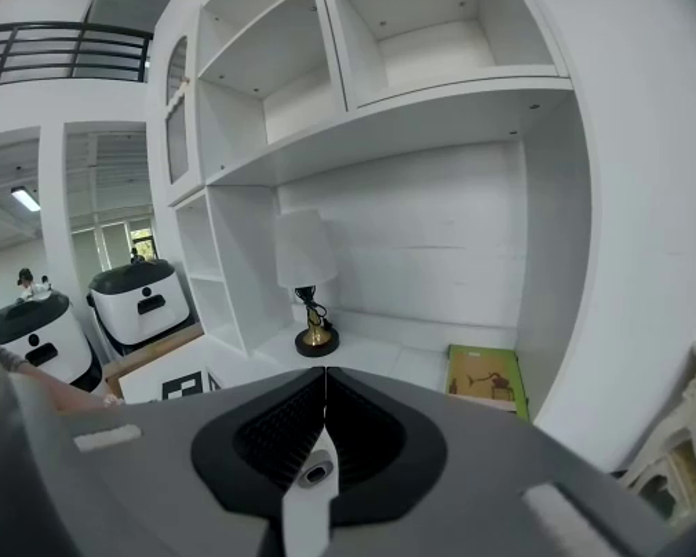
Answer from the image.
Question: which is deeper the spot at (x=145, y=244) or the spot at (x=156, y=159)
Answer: The spot at (x=145, y=244).

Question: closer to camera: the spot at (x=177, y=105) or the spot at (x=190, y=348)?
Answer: The spot at (x=177, y=105).

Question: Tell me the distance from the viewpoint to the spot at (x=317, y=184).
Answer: Around 572 mm.

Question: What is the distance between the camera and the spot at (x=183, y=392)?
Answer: Around 428 mm.

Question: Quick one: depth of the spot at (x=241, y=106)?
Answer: Around 472 mm.

